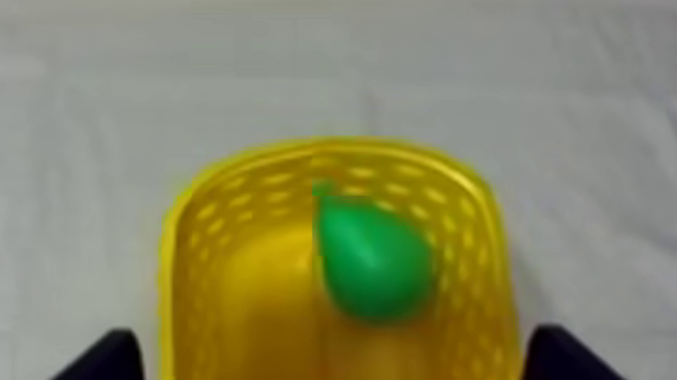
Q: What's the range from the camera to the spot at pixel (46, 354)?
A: 44.7 cm
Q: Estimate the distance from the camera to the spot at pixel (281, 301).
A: 46.6 cm
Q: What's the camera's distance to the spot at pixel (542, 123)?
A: 53.6 cm
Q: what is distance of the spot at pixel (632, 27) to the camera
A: 57.5 cm
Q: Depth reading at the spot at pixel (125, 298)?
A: 46.5 cm
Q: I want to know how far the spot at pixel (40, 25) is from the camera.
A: 53.2 cm
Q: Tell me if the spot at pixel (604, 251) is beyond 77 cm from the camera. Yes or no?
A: no
